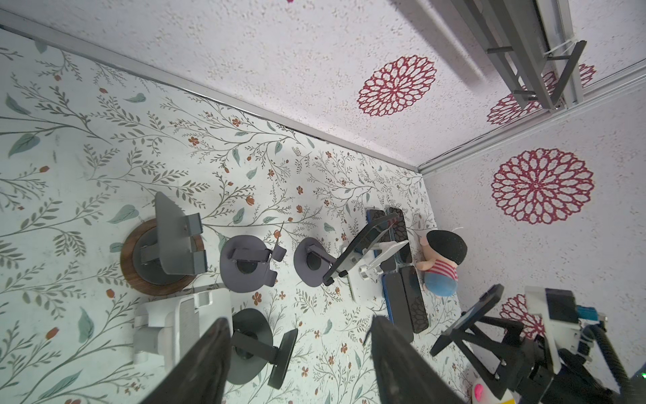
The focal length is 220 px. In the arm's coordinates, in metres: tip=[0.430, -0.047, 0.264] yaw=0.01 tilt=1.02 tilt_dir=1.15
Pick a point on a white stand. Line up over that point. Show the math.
White stand: pixel (171, 322)
Going straight down, the gripper lands at: (198, 317)
Error right in the picture ~ -0.029 m
Error up in the picture ~ -0.002 m
Picture right, in the arm's axes = (cos(yaw), sin(yaw)) = (cos(0.01), sin(0.01)) = (1.000, 0.010)
Picture up, in the arm's axes = (-sin(yaw), cos(yaw)) = (-0.010, 1.000)
Move = error right * picture right + error up * picture up = -0.029 * (1.000, 0.010) + (-0.002) * (-0.010, 1.000) = (-0.029, -0.002) m
Target = tip + move = (0.430, -0.047) + (-0.029, -0.002) = (0.401, -0.049) m
Length of the move = sqrt((-0.029)**2 + (-0.002)**2) = 0.029 m
Lined up before the move (within 0.02 m)? 0.029 >= 0.02, so no
